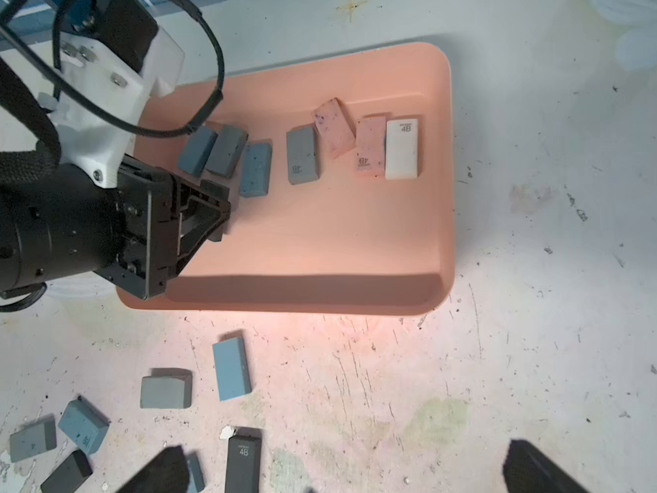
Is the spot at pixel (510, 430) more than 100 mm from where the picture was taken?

Yes

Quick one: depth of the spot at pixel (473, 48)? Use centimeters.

Roughly 28.6 cm

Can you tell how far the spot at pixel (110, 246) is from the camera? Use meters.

Roughly 0.181 m

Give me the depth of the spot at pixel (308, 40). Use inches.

Roughly 13.3 in

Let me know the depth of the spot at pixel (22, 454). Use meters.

Roughly 0.312 m

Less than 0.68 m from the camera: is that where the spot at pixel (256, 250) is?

Yes

